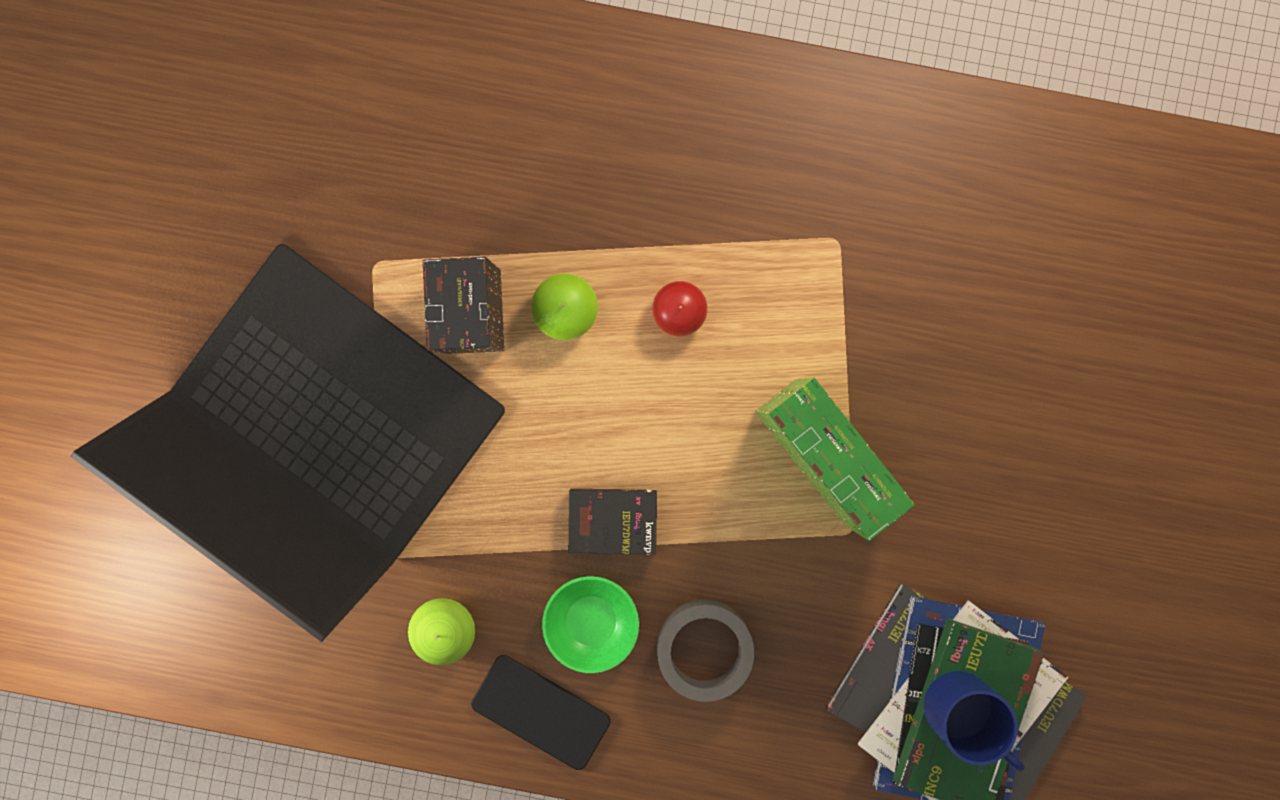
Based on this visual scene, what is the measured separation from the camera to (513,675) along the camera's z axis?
5.847ft

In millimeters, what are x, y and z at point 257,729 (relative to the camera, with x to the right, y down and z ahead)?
(-423, 364, 1791)

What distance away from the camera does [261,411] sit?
1.776m

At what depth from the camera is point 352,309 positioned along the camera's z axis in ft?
5.827

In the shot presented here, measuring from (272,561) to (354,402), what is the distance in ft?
0.704

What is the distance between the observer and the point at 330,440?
1.777 m

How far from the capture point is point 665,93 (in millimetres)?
1787

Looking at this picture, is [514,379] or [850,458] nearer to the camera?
[850,458]

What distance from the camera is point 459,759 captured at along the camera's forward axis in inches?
70.51

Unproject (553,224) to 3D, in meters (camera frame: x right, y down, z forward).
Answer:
(-0.095, -0.194, 1.788)

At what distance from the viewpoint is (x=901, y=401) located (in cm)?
178.8

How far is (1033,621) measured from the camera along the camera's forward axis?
1765 millimetres

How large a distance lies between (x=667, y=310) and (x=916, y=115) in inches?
13.98

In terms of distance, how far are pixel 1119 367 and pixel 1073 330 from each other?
6.5cm

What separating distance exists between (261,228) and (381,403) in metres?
0.236

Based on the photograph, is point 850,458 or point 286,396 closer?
point 850,458

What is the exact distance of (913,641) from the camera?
174.5 centimetres

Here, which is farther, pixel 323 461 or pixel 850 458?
pixel 323 461

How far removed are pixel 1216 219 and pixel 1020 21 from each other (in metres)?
0.806

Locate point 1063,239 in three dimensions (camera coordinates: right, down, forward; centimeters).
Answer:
(46.7, -17.7, 178.7)

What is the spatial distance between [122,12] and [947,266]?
0.953 metres
